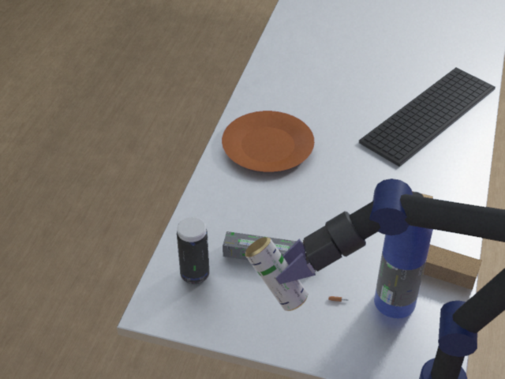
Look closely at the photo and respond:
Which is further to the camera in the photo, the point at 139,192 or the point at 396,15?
the point at 139,192

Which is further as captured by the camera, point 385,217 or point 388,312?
point 388,312

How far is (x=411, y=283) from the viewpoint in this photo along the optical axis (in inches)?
64.13

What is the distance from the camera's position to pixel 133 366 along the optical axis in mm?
2693

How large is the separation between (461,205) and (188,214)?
29.82 inches

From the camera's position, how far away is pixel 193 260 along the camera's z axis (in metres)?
1.707

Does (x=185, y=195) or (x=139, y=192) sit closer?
(x=185, y=195)

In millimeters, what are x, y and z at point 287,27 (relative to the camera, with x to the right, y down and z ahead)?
(106, -487, 2473)

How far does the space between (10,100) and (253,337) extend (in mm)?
2396

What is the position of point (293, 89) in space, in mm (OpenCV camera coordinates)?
(114, -274, 2255)

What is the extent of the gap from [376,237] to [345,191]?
6.27 inches

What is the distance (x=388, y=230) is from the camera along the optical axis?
1416 mm

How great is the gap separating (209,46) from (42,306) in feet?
5.453

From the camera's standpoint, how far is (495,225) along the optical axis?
4.241ft

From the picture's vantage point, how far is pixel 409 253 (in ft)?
5.122

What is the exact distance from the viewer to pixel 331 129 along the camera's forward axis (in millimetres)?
2134

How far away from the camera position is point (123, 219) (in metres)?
3.165
